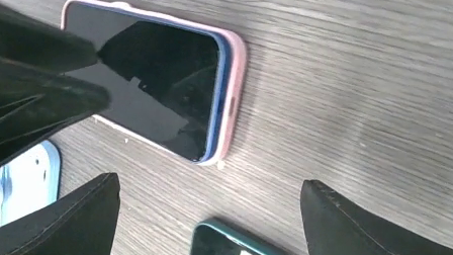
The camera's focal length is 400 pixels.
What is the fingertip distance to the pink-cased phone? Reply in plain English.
My estimate: 0.085 m.

